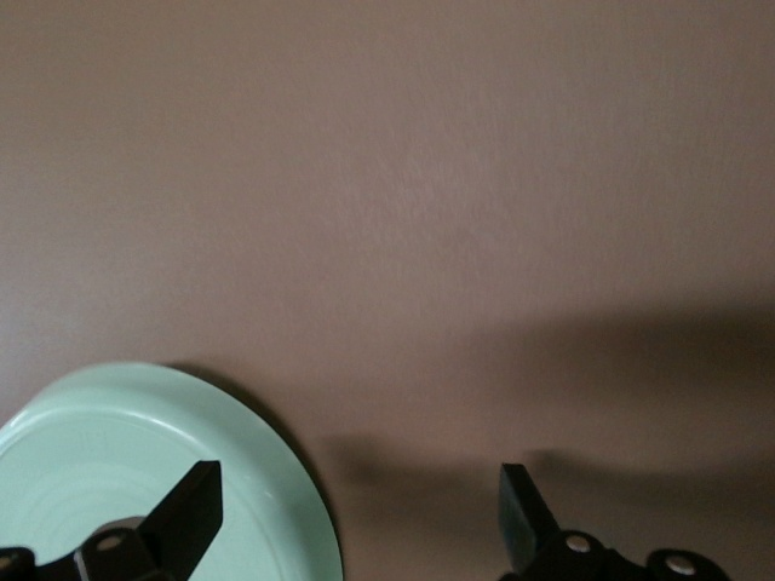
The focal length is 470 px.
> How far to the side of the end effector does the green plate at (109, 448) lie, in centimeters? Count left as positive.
11.2
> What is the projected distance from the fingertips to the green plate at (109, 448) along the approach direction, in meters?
0.037
